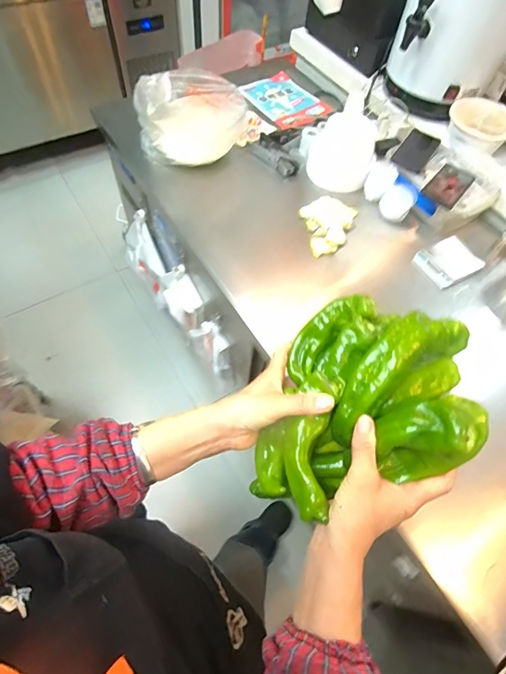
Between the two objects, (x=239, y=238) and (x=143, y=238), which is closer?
(x=239, y=238)

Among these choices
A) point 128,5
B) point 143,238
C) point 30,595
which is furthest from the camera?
point 128,5

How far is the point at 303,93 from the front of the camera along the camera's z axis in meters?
1.20

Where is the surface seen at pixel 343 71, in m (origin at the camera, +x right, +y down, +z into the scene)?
(0.283, -0.827, 1.183)

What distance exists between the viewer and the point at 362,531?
0.34 meters

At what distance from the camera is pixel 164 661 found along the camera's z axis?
25.4 cm

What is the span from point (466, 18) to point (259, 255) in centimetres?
69.5

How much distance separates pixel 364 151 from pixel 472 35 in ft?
1.07

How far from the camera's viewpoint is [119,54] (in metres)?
1.87

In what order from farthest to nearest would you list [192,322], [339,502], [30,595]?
[192,322] → [339,502] → [30,595]

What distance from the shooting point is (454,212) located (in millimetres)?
886

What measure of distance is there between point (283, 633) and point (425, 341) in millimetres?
300

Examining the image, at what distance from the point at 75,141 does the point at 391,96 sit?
1.78m

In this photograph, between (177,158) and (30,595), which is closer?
(30,595)

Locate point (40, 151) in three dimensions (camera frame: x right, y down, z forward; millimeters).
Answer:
(-1147, -1002, 2055)

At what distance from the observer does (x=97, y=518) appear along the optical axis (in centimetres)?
36.8

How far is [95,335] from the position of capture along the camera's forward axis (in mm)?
1707

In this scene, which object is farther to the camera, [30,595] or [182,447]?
[182,447]

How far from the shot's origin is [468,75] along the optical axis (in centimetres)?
93.4

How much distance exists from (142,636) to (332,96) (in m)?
1.41

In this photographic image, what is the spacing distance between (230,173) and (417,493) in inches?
35.91

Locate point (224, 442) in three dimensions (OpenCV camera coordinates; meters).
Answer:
(-0.030, 0.112, 0.403)

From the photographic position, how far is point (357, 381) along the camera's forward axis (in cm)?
38.7
